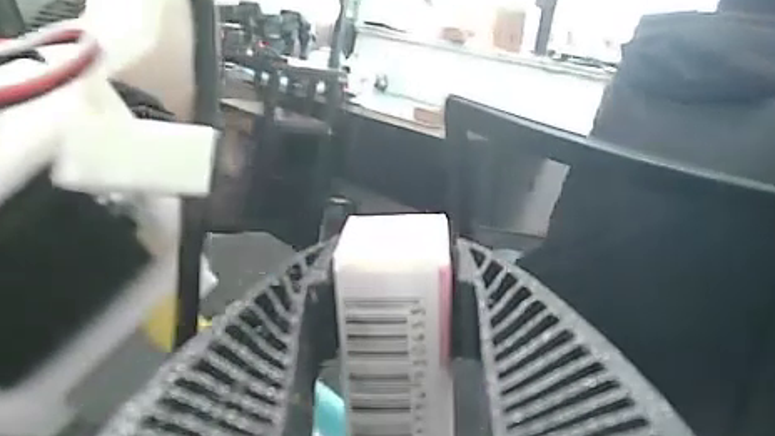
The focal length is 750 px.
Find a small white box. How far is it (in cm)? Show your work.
Location: (395, 373)
Edges: (343, 377), (451, 376)
Apparent size = sqrt((451 - 343)^2 + (377 - 376)^2) = 108 px
Real size: about 1.7 cm
Distance from the camera = focal length * real size / apparent size = 750 * 1.7 / 108 = 11.8 cm
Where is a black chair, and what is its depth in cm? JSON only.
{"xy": [653, 273], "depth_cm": 67.3}
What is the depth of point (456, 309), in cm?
11.9
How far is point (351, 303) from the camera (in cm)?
11.8
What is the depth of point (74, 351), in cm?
12.6
